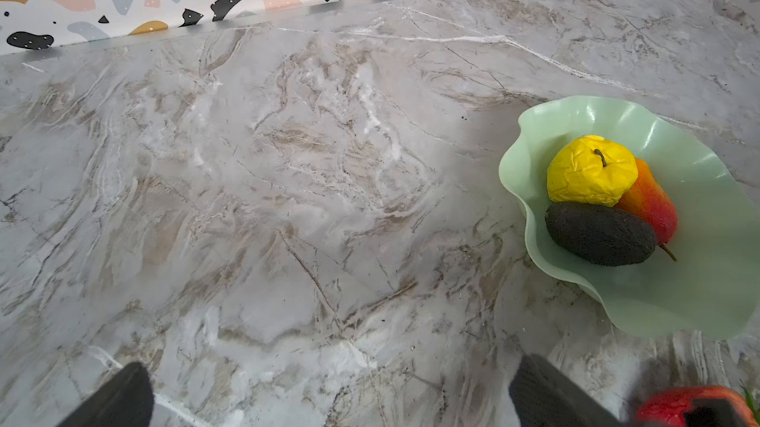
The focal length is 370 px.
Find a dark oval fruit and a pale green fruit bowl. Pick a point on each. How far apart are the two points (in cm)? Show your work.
Dark oval fruit: at (610, 237), depth: about 32.6 cm
Pale green fruit bowl: at (703, 293), depth: about 31.5 cm
Difference in the image plane: about 8.3 cm
Depth difference = 32.6 - 31.5 = 1.1 cm
Total distance = sqrt(difference in the image plane^2 + depth difference^2) = sqrt(8.3^2 + 1.1^2) = 8.4 cm
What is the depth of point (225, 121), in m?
0.43
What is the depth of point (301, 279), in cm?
34.2
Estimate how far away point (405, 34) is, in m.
0.51
